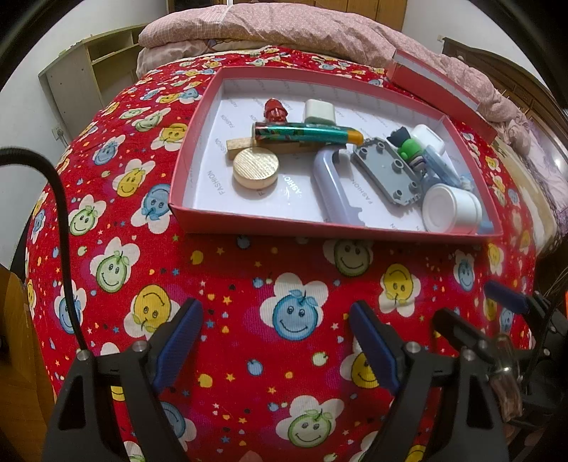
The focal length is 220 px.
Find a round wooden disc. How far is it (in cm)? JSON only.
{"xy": [255, 172], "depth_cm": 13.3}
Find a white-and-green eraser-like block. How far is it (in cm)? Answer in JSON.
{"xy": [319, 110], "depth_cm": 14.5}
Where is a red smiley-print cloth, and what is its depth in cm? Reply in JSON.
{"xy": [294, 320], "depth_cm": 11.6}
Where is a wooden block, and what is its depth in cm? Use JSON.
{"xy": [238, 145], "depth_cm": 14.1}
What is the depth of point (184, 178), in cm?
11.7
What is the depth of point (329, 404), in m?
0.098
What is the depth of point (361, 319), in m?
0.097
